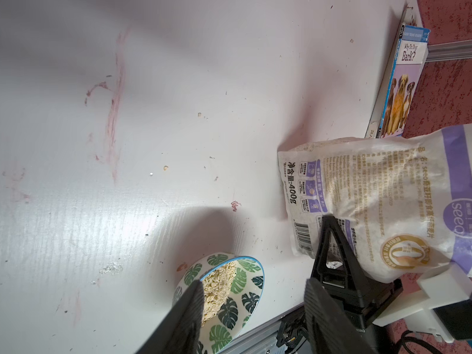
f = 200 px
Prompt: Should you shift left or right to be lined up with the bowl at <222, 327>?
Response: left

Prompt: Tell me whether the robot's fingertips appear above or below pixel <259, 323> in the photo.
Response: above

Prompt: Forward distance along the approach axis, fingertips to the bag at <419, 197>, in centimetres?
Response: 9.0 centimetres

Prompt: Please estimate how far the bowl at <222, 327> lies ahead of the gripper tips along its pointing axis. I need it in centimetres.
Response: 8.1 centimetres

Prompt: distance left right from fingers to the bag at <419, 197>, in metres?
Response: 0.149 metres to the right

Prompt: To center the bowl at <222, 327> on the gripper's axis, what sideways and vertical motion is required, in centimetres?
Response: 4.1 centimetres to the left and 18.6 centimetres down

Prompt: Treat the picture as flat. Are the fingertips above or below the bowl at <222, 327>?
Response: above

